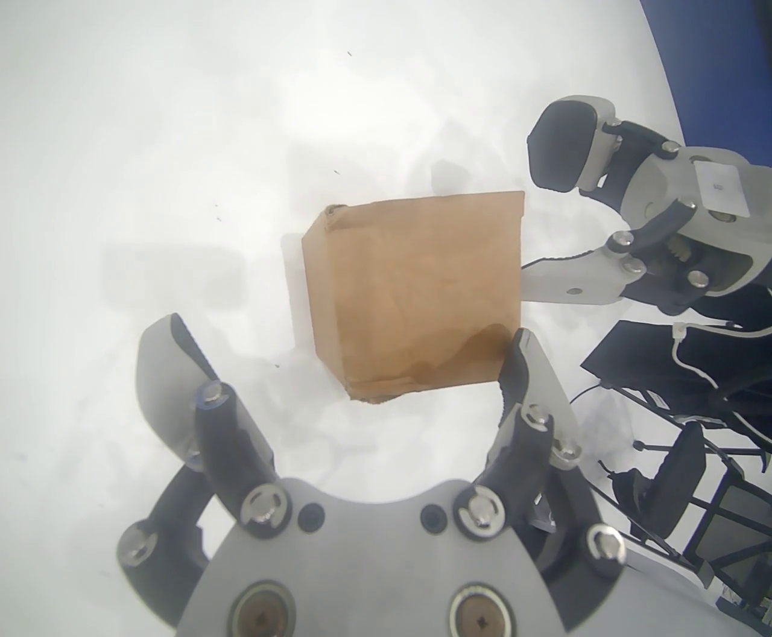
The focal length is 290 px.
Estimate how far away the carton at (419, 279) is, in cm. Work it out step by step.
Actual span ~ 7.6 cm
Edges: (410, 199), (433, 389)
Span in pixels = sqrt((433 - 410)**2 + (389 - 199)**2) = 191 px
Distance = focal length * actual span / span in pixels = 290 * 7.6 / 191 = 11.5 cm
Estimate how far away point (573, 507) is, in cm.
7.0
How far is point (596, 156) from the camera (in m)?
0.165
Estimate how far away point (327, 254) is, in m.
0.107
